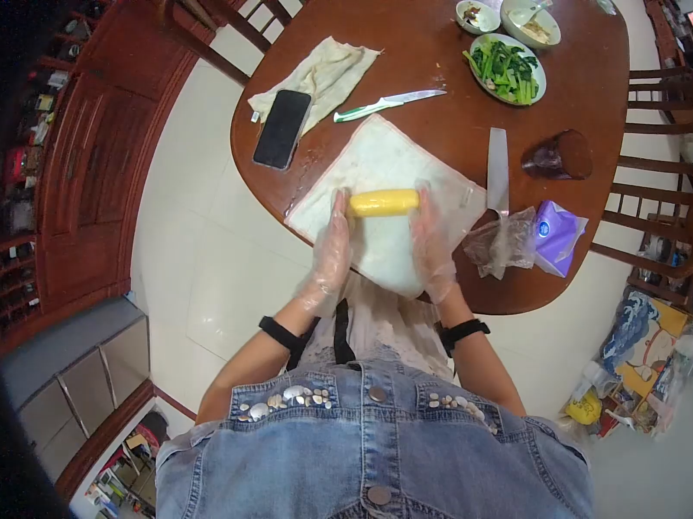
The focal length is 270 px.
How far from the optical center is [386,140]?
16.91 inches

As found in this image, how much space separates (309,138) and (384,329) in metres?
0.366

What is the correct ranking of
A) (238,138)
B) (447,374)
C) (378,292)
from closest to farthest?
(447,374), (238,138), (378,292)

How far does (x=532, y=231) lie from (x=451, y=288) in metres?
0.193

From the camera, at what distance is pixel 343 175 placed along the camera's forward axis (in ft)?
1.466

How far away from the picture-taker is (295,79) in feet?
1.320

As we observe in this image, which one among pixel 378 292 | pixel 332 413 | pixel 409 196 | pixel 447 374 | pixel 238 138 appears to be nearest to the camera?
pixel 332 413

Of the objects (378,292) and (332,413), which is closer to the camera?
(332,413)

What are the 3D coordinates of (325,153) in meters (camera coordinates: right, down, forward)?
(-0.041, -0.185, 0.443)

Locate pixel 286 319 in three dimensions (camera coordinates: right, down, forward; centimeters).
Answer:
(-8.6, 8.4, 36.1)

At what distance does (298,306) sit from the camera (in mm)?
365

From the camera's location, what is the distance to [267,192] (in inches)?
18.57

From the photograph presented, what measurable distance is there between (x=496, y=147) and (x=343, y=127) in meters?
0.289

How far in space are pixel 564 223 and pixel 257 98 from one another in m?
0.628

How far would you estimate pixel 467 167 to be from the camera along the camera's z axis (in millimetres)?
430

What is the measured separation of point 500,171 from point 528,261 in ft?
0.582

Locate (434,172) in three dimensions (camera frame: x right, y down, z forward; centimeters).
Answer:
(15.1, -15.5, 43.0)

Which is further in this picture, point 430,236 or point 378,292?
point 378,292

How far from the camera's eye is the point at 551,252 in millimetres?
371

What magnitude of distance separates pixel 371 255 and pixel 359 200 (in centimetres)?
10.1

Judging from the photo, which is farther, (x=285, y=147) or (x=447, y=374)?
(x=285, y=147)

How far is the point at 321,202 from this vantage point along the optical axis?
46.0 cm

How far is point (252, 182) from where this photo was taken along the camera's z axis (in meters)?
0.473
